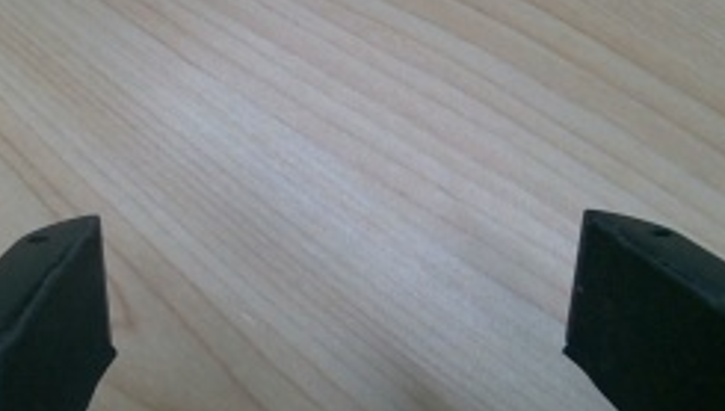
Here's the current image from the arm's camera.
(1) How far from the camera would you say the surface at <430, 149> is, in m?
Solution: 0.15 meters
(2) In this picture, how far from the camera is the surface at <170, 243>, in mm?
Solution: 127 millimeters
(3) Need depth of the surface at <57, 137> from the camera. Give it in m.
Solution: 0.13 meters
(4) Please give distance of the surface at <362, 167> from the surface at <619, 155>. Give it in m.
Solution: 0.06 meters
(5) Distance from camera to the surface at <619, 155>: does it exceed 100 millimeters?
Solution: yes
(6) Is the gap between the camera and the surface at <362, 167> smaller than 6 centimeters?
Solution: no
